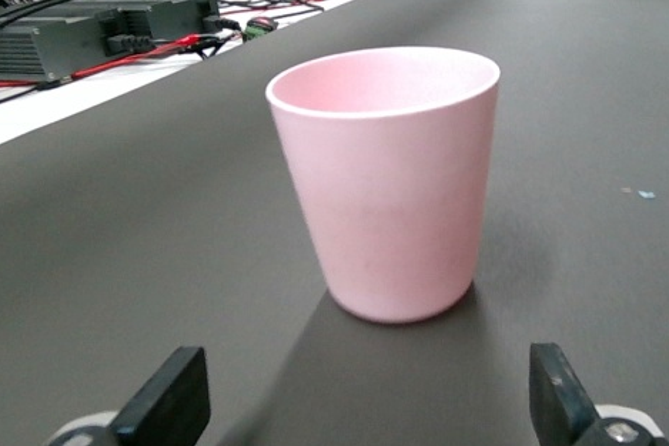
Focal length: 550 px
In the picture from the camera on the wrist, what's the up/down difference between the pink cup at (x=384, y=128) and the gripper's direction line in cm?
7.5 cm up.

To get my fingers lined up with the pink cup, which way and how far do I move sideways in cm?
0.4 cm right or so.

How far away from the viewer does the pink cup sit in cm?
Approximately 14.8 cm.

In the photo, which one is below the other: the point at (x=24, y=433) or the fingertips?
The point at (x=24, y=433) appears below the fingertips in the photo.

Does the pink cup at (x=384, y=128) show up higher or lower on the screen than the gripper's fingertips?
In the picture, the pink cup at (x=384, y=128) appears higher than the gripper's fingertips.

